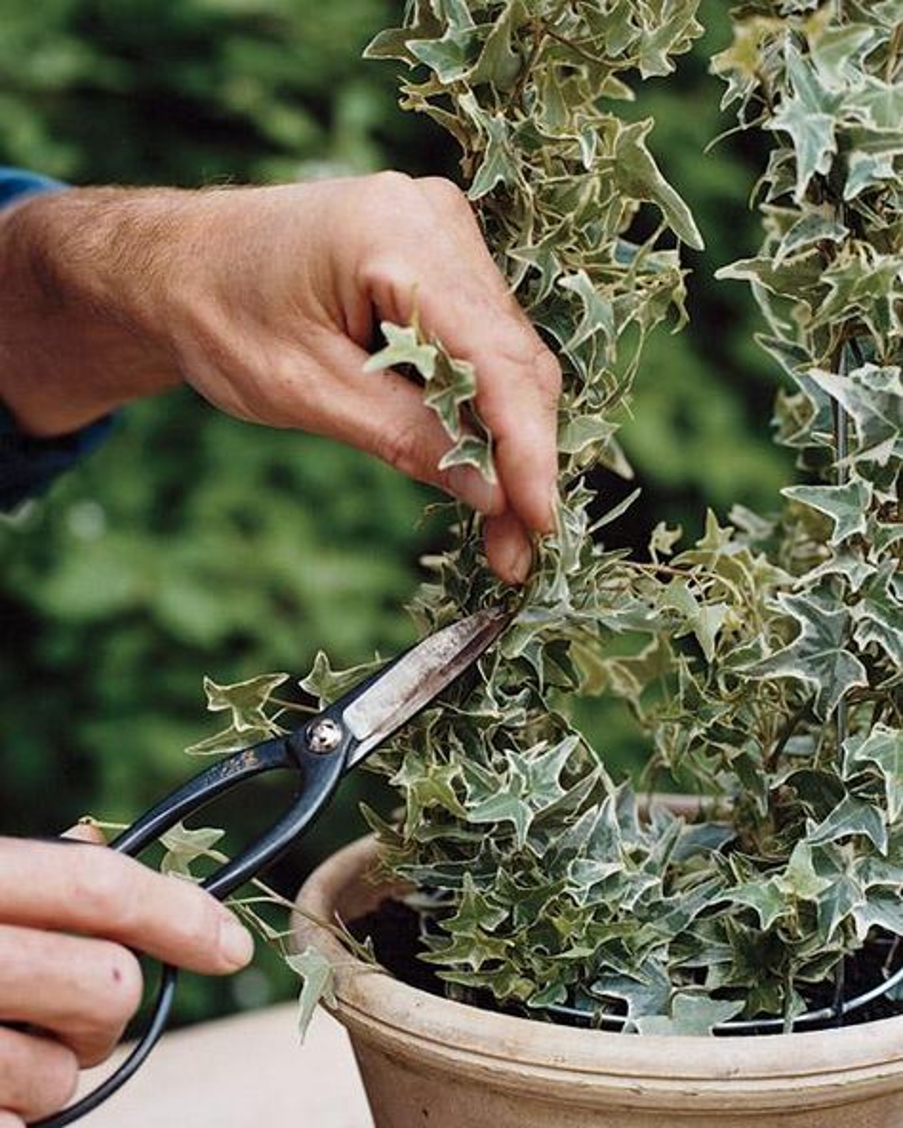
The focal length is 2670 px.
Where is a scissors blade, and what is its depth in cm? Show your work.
Position in the image: (420, 679)
Edge pixels: (349, 757), (498, 610)
Size in the image = √((498 − 349)² + (757 − 610)²) = 209 px
Real size ≈ 5.3 cm
Distance from the camera = focal length × real size / size in the image = 2670 × 5.3 / 209 = 67.7 cm
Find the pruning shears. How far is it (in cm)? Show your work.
Position in the image: (317, 785)
Edge pixels: (35, 1125), (484, 610)
Size in the image = √((484 − 35)² + (1125 − 610)²) = 683 px
Real size ≈ 17.3 cm
Distance from the camera = focal length × real size / size in the image = 2670 × 17.3 / 683 = 67.6 cm
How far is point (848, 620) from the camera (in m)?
0.68
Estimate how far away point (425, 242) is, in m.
0.65
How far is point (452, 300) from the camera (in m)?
0.65
